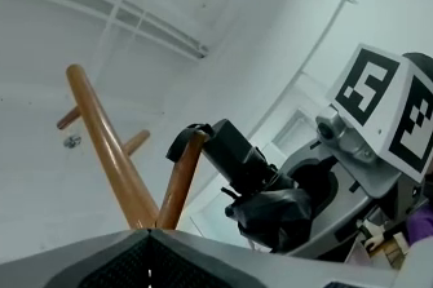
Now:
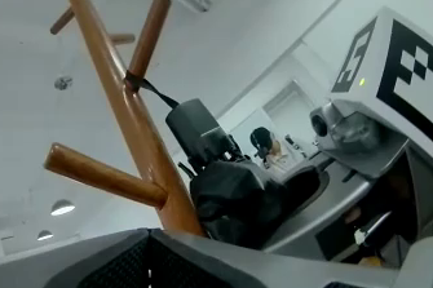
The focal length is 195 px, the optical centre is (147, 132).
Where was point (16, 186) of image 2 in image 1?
[27, 244]
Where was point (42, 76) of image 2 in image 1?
[50, 136]
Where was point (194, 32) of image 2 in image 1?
[195, 79]
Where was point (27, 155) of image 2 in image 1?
[38, 213]
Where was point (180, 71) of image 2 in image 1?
[186, 119]
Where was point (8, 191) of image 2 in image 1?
[19, 250]
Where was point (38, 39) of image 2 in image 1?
[46, 98]
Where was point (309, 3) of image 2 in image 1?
[302, 33]
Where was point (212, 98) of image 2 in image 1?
hidden
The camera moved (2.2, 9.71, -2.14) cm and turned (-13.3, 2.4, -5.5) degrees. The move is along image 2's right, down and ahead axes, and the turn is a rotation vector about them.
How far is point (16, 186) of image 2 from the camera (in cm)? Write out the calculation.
Same point in image 1: (27, 244)
Lens distortion: too large to triangulate
Depth by eye ≈ 411.8 cm
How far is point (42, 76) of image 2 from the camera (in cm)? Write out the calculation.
Same point in image 1: (50, 136)
Lens distortion: too large to triangulate
Depth by eye ≈ 246.9 cm
